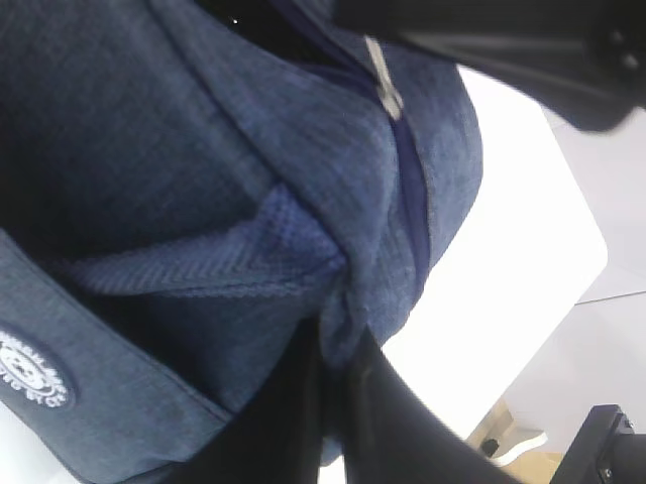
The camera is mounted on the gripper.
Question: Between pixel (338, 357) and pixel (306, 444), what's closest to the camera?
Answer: Pixel (306, 444).

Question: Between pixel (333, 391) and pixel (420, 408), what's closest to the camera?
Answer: Pixel (420, 408).

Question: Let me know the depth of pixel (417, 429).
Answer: Approx. 7.4 centimetres.

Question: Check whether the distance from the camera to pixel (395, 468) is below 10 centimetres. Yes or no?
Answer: Yes.

